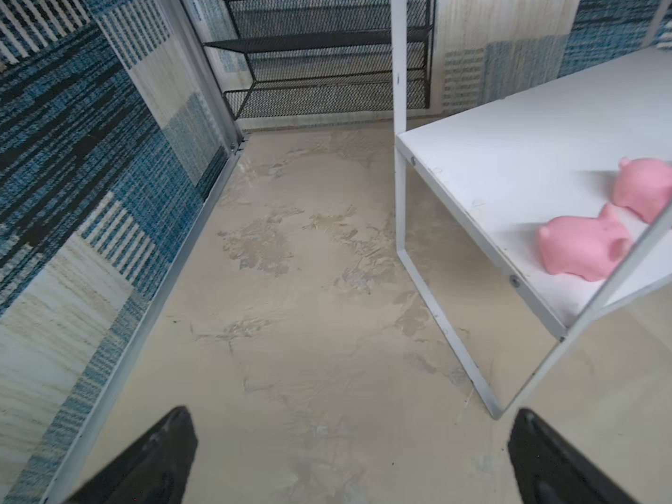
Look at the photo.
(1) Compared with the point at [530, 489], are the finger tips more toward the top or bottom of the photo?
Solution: Top.
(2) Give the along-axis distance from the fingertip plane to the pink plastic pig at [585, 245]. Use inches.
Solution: 3.2 in.
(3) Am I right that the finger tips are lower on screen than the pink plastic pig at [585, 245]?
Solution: Yes.
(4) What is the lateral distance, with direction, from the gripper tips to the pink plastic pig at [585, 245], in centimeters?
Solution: Right by 12.0 cm.
